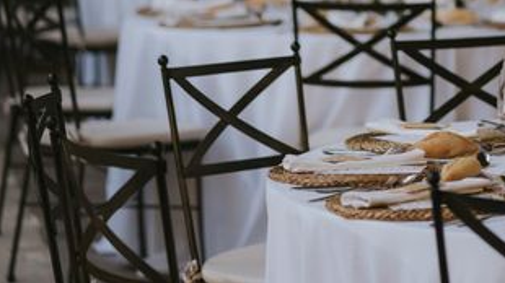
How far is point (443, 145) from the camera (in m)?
3.715
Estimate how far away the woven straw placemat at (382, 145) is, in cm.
385.5
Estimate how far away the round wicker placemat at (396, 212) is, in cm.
324.4
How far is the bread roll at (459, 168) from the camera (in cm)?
348.0
